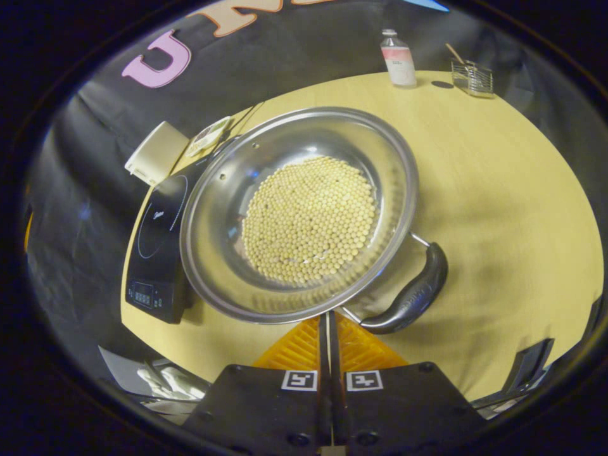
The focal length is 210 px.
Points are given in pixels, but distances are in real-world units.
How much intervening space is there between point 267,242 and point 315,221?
6.7 cm

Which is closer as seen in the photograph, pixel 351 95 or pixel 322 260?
pixel 322 260

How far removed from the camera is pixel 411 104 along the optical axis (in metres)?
0.29

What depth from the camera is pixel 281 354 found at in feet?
0.30

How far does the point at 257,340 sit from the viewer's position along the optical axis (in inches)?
8.48

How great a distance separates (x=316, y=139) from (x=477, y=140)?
10.15 inches

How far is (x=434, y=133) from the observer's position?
0.792 ft

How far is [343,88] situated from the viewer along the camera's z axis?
1.317 ft

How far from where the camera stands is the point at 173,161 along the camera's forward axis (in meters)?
0.57

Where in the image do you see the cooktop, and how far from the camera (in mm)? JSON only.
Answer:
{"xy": [158, 253], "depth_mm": 292}

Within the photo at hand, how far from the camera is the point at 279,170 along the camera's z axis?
288 millimetres

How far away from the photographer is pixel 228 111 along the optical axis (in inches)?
22.08

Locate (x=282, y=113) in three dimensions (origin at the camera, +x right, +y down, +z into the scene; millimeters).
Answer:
(-65, -333, 444)

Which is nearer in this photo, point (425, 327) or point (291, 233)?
point (425, 327)

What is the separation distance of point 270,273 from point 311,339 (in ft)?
0.43

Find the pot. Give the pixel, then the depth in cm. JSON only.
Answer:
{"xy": [299, 213], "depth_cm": 25.0}

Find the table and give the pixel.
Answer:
(505, 209)

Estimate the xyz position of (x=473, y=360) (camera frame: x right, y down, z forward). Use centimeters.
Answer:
(16.9, 15.6, 10.8)

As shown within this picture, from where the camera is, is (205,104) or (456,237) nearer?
(456,237)

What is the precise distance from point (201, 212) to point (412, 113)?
40.0 centimetres
